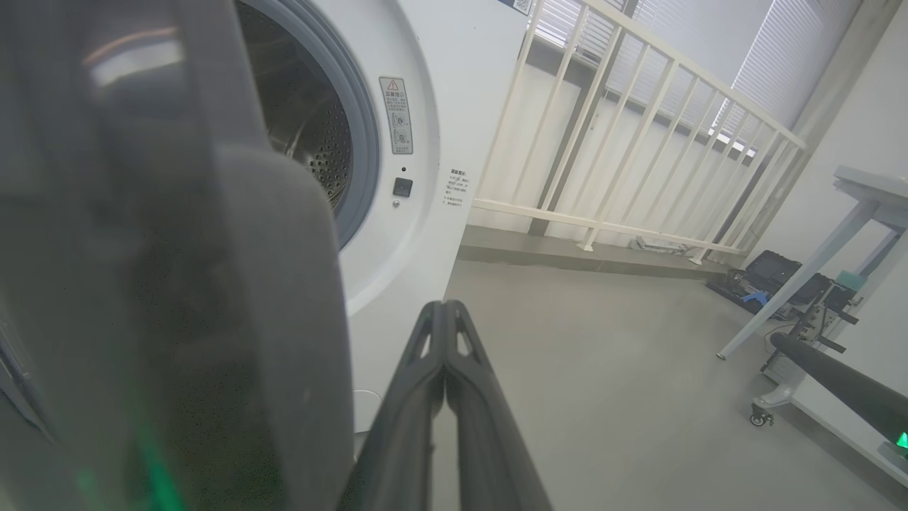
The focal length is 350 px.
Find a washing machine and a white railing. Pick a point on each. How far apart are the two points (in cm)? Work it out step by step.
Washing machine: at (383, 72), depth: about 34.9 cm
White railing: at (682, 215), depth: about 177.0 cm
Offset across the image: about 125.0 cm
Depth offset = 177.0 - 34.9 = 142.1 cm
Total distance = sqrt(offset across the image^2 + depth offset^2) = sqrt(125.0^2 + 142.1^2) = 189.3 cm
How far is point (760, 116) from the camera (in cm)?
145.6
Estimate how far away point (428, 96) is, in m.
0.37
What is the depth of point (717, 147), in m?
1.61
